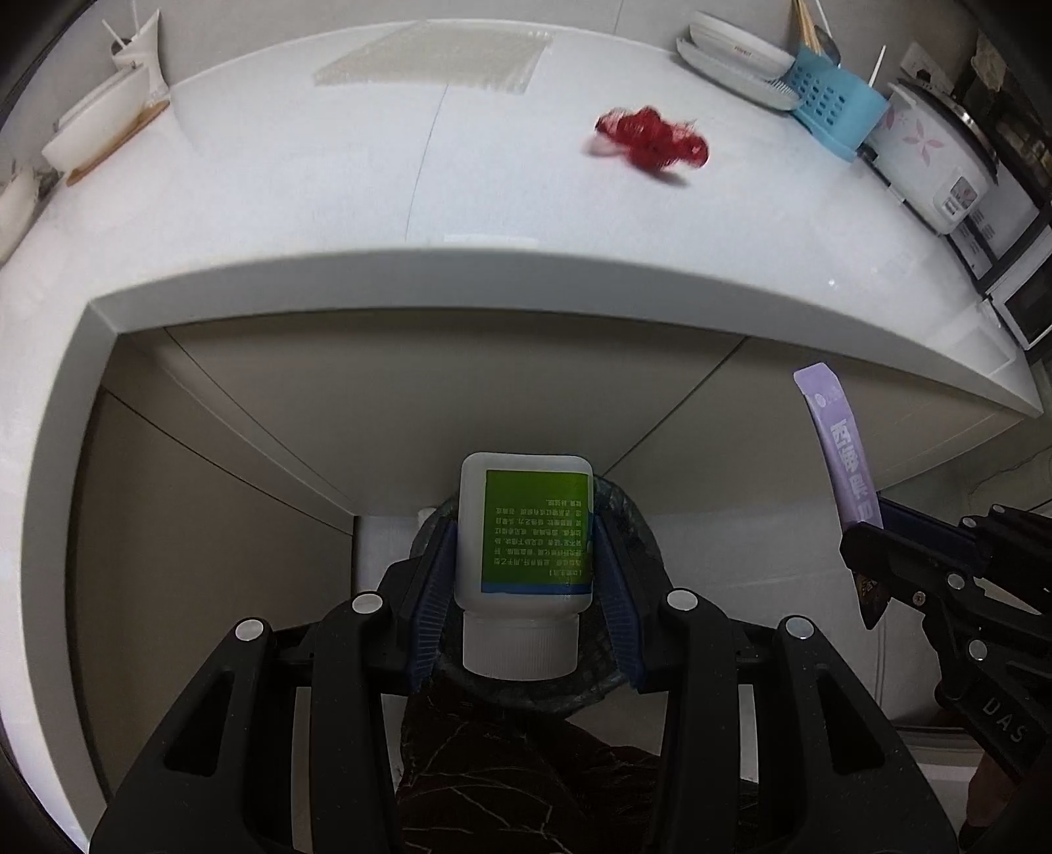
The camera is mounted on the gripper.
Q1. Grasp planning: width of the bottle? [inches] Tell me briefly.
A1. Around 1.5 inches across.

Q2. How far away does the bottle sit from the point where this was shot? [inches] Tell me briefly.
A2. Estimated at 4.3 inches.

